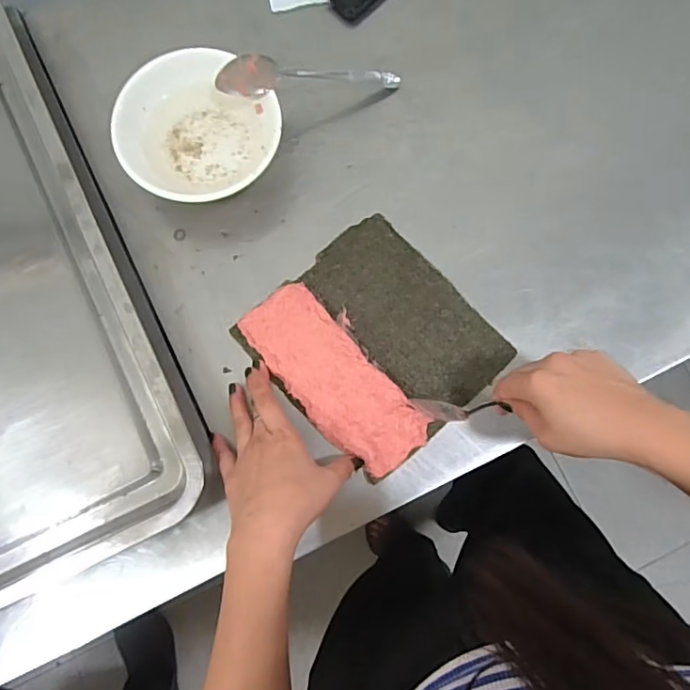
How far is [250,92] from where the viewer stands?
499 mm

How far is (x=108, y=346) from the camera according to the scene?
0.502 meters

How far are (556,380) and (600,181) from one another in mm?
269

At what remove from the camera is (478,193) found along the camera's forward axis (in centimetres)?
52.7

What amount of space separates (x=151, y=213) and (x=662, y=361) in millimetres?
495

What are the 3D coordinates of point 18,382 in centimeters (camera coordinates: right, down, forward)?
(-30.1, 3.7, 50.9)

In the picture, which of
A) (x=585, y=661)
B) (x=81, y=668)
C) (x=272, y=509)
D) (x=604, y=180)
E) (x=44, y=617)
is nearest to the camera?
(x=585, y=661)

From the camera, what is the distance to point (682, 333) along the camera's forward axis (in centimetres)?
47.4

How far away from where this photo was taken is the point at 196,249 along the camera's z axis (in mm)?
517

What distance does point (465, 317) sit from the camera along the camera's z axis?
1.597ft

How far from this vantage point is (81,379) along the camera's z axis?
498mm

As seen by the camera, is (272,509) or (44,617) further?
(44,617)

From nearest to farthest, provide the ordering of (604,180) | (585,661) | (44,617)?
(585,661), (44,617), (604,180)

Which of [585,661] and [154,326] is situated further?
[154,326]

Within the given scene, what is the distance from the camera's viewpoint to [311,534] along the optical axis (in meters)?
0.444

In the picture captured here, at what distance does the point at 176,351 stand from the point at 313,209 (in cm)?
18.5

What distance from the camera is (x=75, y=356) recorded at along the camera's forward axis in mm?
504

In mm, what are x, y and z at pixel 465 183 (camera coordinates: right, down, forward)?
(120, -156, 531)

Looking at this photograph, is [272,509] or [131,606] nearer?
[272,509]

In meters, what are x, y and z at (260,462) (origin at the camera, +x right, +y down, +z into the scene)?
(-0.063, 0.091, 0.402)

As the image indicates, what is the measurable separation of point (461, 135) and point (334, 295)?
21.3cm

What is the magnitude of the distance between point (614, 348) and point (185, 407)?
0.394 m

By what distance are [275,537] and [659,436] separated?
25.7cm
